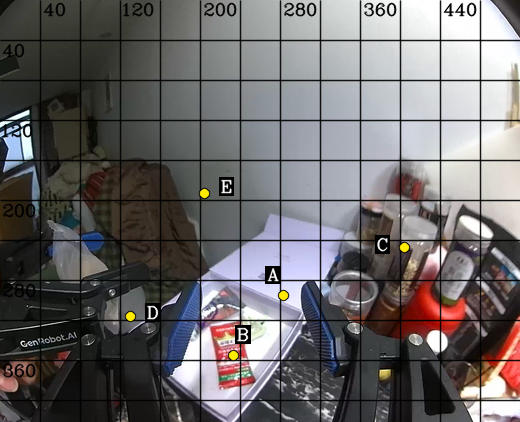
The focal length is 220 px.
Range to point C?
10.5 in
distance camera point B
12.0 in
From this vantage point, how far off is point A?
14.9 in
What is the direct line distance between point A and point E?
24.2 in
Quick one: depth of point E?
34.6 in
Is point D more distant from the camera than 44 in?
no
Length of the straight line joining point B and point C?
12.7 in
